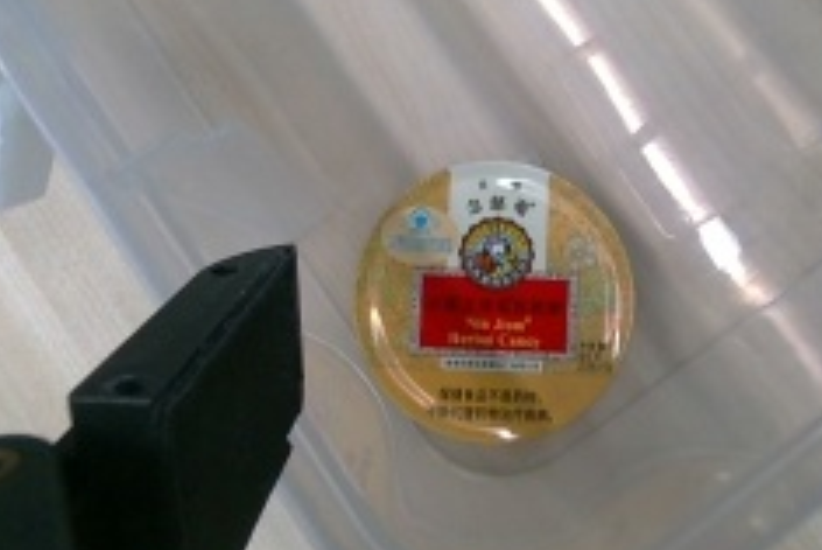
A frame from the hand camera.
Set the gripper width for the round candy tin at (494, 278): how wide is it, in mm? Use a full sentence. The real width of the round candy tin at (494, 278) is roughly 68 mm.
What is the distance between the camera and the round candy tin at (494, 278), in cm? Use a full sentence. The depth of the round candy tin at (494, 278) is 18.9 cm.
